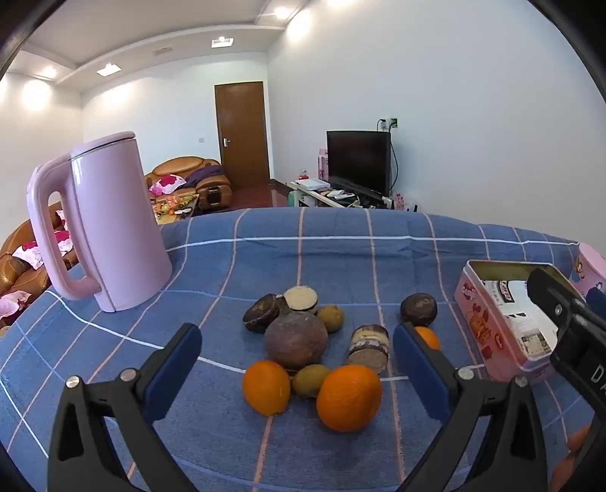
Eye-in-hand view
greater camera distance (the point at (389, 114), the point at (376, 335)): The point at (389, 114).
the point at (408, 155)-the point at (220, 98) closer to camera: The point at (408, 155).
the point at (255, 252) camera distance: 299 millimeters.
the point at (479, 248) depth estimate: 249 millimeters.
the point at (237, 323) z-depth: 221 millimeters.
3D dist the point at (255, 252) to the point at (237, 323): 107 millimeters.
